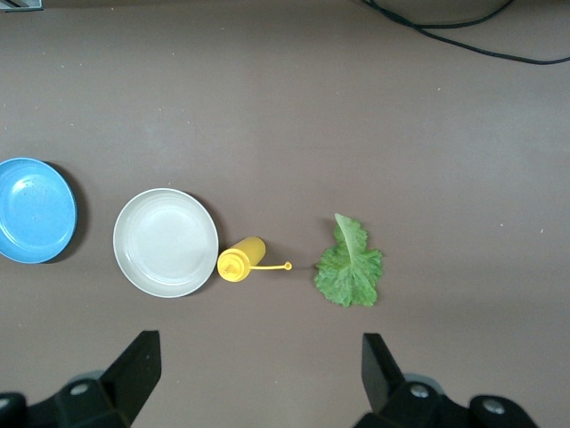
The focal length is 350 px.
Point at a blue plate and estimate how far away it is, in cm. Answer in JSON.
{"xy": [38, 209], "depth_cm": 64.7}
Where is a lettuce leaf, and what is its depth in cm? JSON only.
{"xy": [349, 267], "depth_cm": 59.0}
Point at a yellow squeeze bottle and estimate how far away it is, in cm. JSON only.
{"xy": [240, 259], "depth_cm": 47.5}
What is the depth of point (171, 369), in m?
0.662
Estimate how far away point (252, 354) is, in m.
0.642
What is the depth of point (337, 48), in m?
0.579
